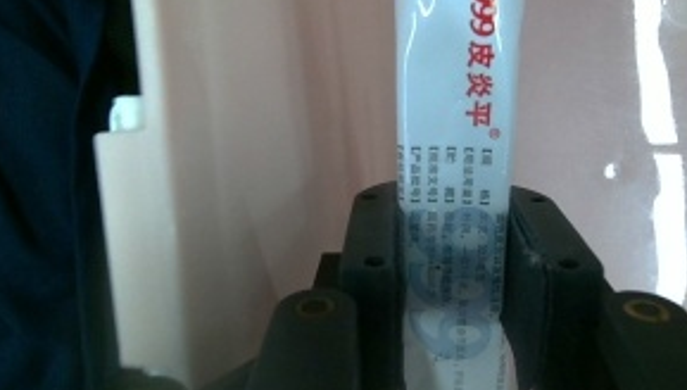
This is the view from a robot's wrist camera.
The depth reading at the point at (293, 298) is 0.075 m.
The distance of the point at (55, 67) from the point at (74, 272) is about 0.104 m.
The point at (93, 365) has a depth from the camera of 0.283 m.
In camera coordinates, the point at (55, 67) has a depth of 0.280 m.
